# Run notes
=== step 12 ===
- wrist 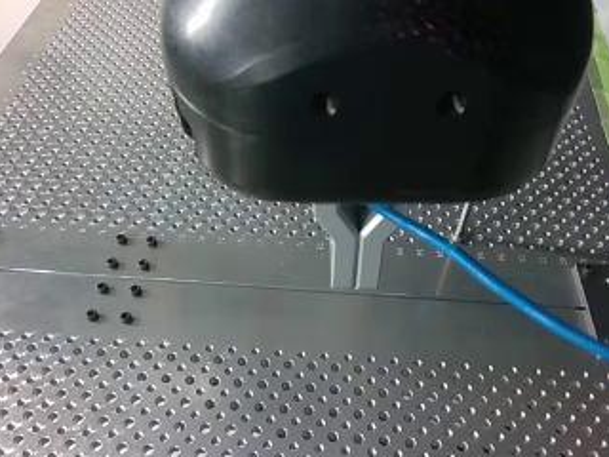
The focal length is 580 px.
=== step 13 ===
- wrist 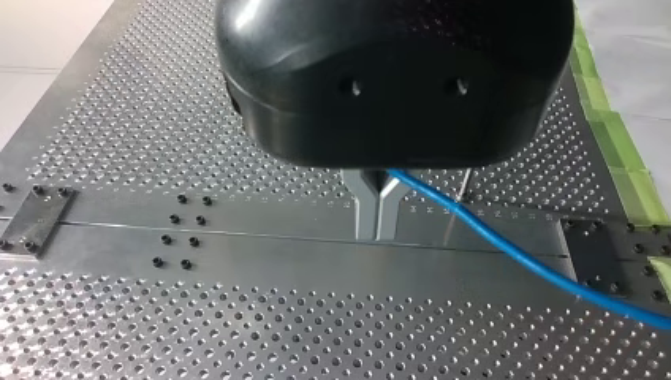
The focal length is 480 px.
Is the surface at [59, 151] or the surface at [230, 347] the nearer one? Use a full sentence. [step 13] Of the surface at [59, 151] and the surface at [230, 347], the one in front from the camera's view is the surface at [230, 347].
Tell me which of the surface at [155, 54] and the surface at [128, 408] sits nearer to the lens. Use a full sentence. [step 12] Between the surface at [155, 54] and the surface at [128, 408], the one more in the foreground is the surface at [128, 408].
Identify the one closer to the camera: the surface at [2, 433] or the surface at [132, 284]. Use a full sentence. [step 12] Measured from the camera, the closer of the surface at [2, 433] and the surface at [132, 284] is the surface at [2, 433].
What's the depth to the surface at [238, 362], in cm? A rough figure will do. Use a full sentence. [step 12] The surface at [238, 362] has a depth from the camera of 49 cm.
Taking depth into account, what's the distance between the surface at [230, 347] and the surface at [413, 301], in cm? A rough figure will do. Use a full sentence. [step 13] Between the surface at [230, 347] and the surface at [413, 301], the distance is 19 cm.
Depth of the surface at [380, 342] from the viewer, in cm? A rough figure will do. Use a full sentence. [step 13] Measured from the camera, the surface at [380, 342] is 47 cm away.
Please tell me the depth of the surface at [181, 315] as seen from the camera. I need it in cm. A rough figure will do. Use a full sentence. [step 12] Seen from the camera, the surface at [181, 315] lies at a depth of 52 cm.
